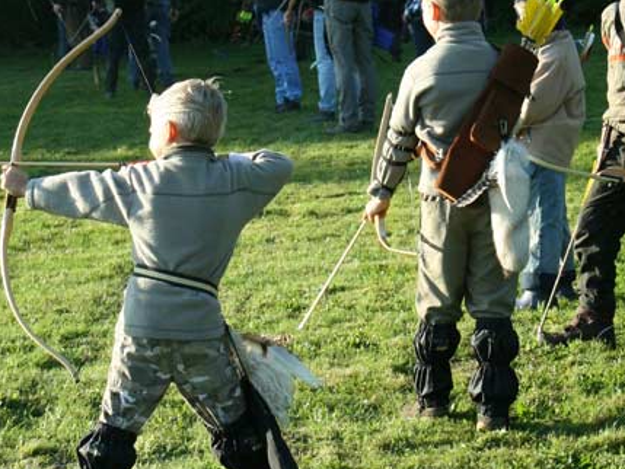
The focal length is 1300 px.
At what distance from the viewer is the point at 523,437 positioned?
4661 mm

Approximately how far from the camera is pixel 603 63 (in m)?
16.6

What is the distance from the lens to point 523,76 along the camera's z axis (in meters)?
4.43

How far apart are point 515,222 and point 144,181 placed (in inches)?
51.6

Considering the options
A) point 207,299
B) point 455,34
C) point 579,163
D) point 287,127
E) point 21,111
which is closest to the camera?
point 207,299

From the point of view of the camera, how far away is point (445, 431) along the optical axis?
4763mm

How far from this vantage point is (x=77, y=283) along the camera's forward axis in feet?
23.7

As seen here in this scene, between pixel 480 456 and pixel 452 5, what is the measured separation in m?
1.58

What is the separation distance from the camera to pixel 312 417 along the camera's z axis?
16.4 ft

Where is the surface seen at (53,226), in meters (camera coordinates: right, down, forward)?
(-1.73, -0.05, 8.75)

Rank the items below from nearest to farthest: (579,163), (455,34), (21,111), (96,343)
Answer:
(455,34), (96,343), (579,163), (21,111)

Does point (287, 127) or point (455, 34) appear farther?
point (287, 127)

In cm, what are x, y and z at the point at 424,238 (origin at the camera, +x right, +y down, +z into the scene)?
(41, 1, 475)

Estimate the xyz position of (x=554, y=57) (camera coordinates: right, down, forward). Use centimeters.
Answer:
(109, -80, 581)

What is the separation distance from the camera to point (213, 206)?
149 inches

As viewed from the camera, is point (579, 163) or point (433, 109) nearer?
point (433, 109)

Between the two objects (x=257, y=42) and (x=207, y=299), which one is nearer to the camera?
(x=207, y=299)

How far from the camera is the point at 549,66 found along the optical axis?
5810 mm

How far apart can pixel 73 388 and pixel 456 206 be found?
1900 mm

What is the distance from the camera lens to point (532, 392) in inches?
202

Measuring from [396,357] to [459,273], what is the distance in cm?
103

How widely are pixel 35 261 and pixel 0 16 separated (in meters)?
16.7

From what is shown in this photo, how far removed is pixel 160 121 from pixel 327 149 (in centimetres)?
719
